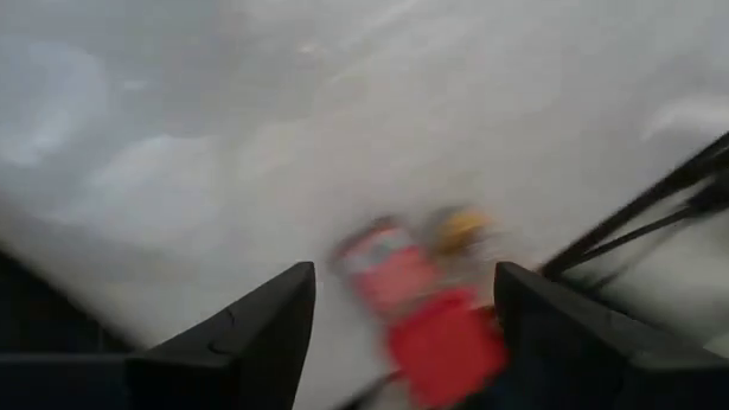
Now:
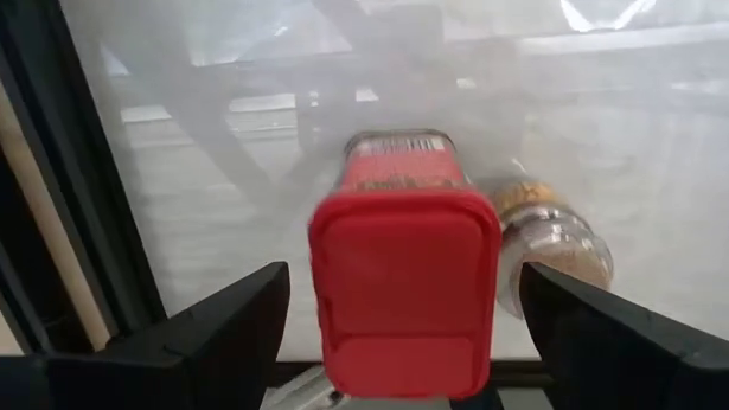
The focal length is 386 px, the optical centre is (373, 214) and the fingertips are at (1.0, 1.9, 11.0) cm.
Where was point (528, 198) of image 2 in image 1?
[463, 227]
